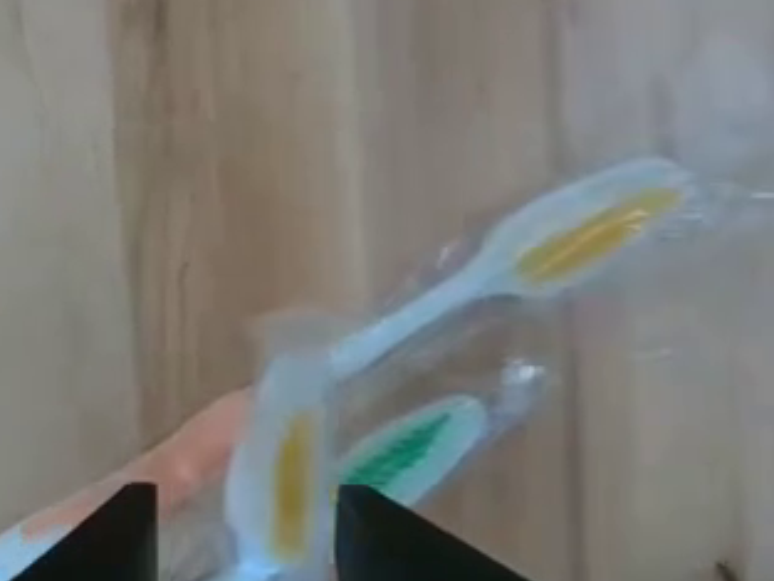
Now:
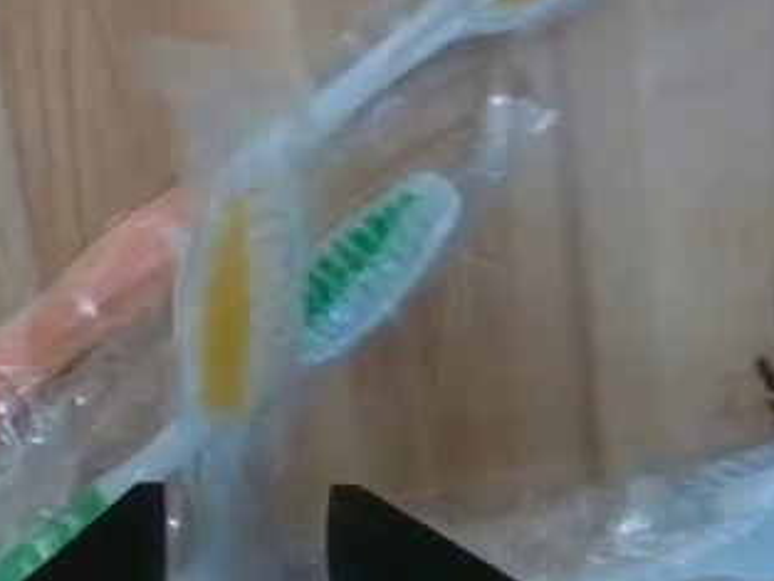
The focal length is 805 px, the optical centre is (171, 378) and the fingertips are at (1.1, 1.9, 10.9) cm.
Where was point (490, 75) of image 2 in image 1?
[517, 331]
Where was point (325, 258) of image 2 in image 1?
[369, 452]
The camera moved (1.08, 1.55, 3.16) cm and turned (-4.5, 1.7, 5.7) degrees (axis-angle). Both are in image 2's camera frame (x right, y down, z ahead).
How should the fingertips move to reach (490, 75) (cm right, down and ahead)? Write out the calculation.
Same point in image 1: (517, 331)
Lens distortion: small
With the camera's turn undone = (517, 331) rotated by (4.5, -1.7, -5.7) degrees = (483, 235)
Parallax in y = 235 - 75 = 160 px
Pixels from centre = 235 - 378 = -143 px
Depth = (focal length × move down - pixels from centre × move ahead) / parallax = (805 × 1.55 - (-143) × 3.16) / 160 = (1247.75 - (-451.88)) / 160 = 1699.63 / 160 = 10.6 cm
Right of the camera = (x - centre x) × depth / focal length = (490 - 171) × 10.6 / 805 = 4.2 cm
Down from the camera = (y - centre y) × depth / focal length = (75 - 378) × 10.6 / 805 = -4.0 cm
From the fingertips = (right, down, depth) - fingertips = (4.2, -4.0, 10.6) - (1.1, 1.9, 10.9) = (3.1, -5.9, -0.3) cm
Between the fingers? no
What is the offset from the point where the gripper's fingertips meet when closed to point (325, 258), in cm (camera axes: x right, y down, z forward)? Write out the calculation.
Same point in image 1: (369, 452)
Lens distortion: small
With the camera's turn undone = (369, 452) rotated by (4.5, -1.7, -5.7) degrees = (346, 370)
Parallax in y = 370 - 258 = 112 px
Pixels from centre = 370 - 378 = -8 px
Depth = (focal length × move down - pixels from centre × move ahead) / parallax = (805 × 1.55 - (-8) × 3.16) / 112 = (1247.75 - (-25.28)) / 112 = 1273.03 / 112 = 11.4 cm
Right of the camera = (x - centre x) × depth / focal length = (325 - 171) × 11.4 / 805 = 2.2 cm
Down from the camera = (y - centre y) × depth / focal length = (258 - 378) × 11.4 / 805 = -1.7 cm
From the fingertips = (right, down, depth) - fingertips = (2.2, -1.7, 11.4) - (1.1, 1.9, 10.9) = (1.1, -3.6, 0.5) cm
Between the fingers? no
